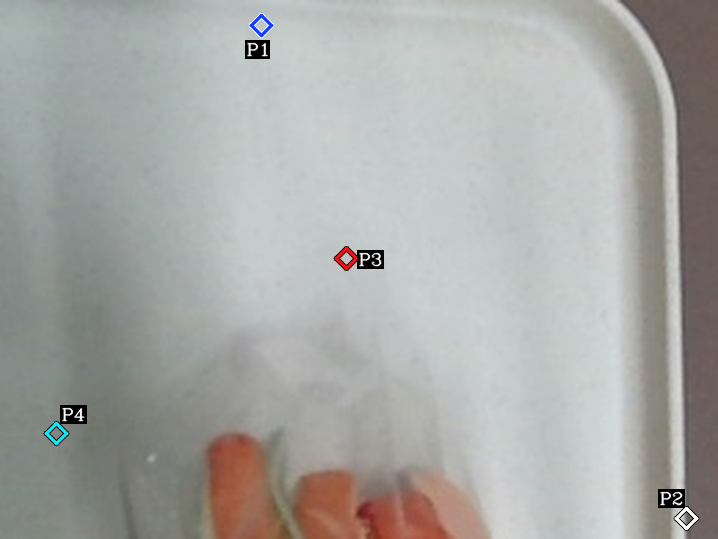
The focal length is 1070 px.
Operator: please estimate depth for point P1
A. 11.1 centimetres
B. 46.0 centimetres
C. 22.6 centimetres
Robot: C. 22.6 centimetres
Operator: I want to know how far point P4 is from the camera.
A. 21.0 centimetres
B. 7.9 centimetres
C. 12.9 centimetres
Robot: A. 21.0 centimetres
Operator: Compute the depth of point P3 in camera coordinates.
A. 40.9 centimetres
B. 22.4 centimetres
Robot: B. 22.4 centimetres
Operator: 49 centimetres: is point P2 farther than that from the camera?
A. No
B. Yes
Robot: A. No
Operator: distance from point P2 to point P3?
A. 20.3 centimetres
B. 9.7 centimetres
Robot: B. 9.7 centimetres
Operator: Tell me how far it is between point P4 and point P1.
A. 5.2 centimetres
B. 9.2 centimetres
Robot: B. 9.2 centimetres
